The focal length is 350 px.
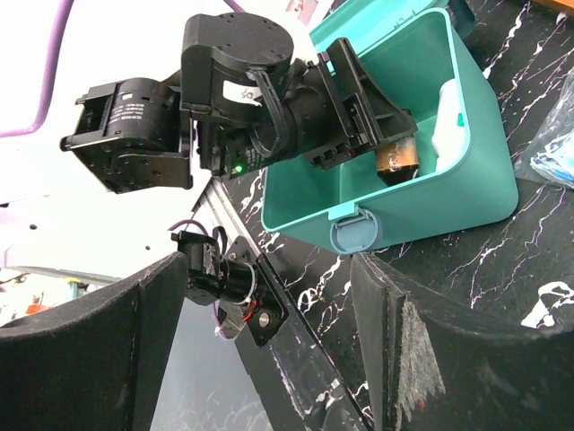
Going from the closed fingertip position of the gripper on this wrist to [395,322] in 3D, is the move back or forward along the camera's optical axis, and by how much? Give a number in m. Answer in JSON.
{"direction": "back", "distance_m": 0.056}

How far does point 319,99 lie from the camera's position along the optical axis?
302 millimetres

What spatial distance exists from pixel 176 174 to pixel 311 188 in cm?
21.0

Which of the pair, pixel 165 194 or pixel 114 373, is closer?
pixel 114 373

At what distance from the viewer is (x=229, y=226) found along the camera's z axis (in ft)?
2.212

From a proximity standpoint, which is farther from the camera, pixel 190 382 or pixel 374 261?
pixel 190 382

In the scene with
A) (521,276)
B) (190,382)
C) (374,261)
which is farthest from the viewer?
(190,382)

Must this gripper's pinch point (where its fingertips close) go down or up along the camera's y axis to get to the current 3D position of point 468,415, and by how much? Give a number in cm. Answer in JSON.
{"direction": "down", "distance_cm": 1.9}

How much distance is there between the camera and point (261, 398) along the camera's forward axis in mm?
467

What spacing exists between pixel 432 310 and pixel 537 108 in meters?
0.334

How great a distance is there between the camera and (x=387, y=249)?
0.394 m

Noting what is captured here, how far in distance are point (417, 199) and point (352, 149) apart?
74 millimetres

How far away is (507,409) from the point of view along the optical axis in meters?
0.054

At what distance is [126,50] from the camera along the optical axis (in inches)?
23.00

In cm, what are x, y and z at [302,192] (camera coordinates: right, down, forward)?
(1.8, -3.2, 42.6)

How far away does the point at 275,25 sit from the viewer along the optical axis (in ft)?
0.748

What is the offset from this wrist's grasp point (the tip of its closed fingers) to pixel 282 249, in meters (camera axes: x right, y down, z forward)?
(0.001, 0.029, 0.381)

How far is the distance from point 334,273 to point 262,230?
0.185 meters

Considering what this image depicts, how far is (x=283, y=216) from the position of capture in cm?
39.1

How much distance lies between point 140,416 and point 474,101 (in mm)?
291

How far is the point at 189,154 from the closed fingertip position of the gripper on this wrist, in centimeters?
13.6

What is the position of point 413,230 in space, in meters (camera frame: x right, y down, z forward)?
(0.119, 0.011, 0.333)

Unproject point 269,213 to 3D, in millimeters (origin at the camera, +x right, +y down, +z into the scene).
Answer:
(-19, -6, 379)

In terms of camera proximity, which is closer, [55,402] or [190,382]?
[55,402]

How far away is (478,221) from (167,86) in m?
0.286

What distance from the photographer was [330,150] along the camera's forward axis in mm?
329

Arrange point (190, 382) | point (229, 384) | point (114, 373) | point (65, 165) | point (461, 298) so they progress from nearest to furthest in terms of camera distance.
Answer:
point (114, 373), point (65, 165), point (461, 298), point (229, 384), point (190, 382)
